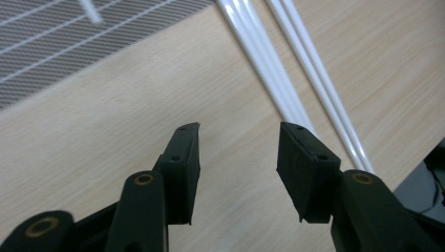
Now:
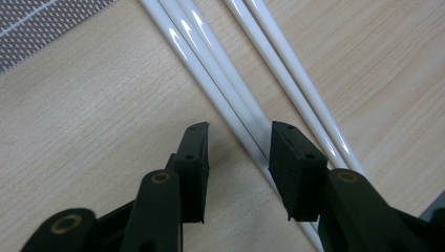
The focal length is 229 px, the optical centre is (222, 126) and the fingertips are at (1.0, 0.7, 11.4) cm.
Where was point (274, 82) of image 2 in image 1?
[305, 80]
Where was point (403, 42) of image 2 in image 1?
[388, 62]
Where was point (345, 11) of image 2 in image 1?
[352, 36]
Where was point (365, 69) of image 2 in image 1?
[364, 78]
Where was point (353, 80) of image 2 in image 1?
[356, 84]
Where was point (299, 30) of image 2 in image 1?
[323, 46]
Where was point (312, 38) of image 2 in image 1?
[331, 52]
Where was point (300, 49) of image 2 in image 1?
[323, 59]
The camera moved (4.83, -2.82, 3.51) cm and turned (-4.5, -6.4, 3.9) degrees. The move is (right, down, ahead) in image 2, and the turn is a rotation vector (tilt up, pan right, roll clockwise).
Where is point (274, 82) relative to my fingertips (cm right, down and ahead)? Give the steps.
Match in image 1: (305, 80)
Lens distortion: small
Corrected for the turn = (305, 80) rotated by (4.5, 6.4, -3.9) degrees = (333, 51)
Disparity in x = 333 − 274 = 59 px
Pixels from centre = 333 − 222 = 111 px
Depth = (focal length × move right − pixels from centre × move ahead) ÷ disparity = (229 × 4.83 − 111 × 3.51) ÷ 59 = (1106.07 − 389.61) ÷ 59 = 716.46 ÷ 59 = 12.1 cm
Right of the camera = (x − centre x) × depth ÷ focal length = (274 − 222) × 12.1 ÷ 229 = 2.7 cm
Down from the camera = (y − centre y) × depth ÷ focal length = (82 − 126) × 12.1 ÷ 229 = -2.3 cm
From the fingertips = (right, down, depth) − fingertips = (2.7, -2.3, 12.1) − (1.0, 0.7, 11.4) = (1.7, -3.0, 0.7) cm
If I closed now, would that point be between the fingertips? no
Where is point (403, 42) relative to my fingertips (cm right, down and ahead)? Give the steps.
Match in image 1: (388, 62)
Lens distortion: small
Corrected for the turn = (388, 62) rotated by (4.5, 6.4, -3.9) degrees = (430, 21)
Disparity in x = 430 − 403 = 27 px
Pixels from centre = 430 − 222 = 208 px
Depth = (focal length × move right − pixels from centre × move ahead) ÷ disparity = (229 × 4.83 − 208 × 3.51) ÷ 27 = (1106.07 − 730.08) ÷ 27 = 375.99 ÷ 27 = 13.9 cm
Right of the camera ≈ 11.1 cm
Down from the camera ≈ -5.1 cm
From the fingertips = (right, down, depth) − fingertips = (11.1, -5.1, 13.9) − (1.0, 0.7, 11.4) = (10.1, -5.8, 2.5) cm
If I closed now, would that point be between the fingertips? no
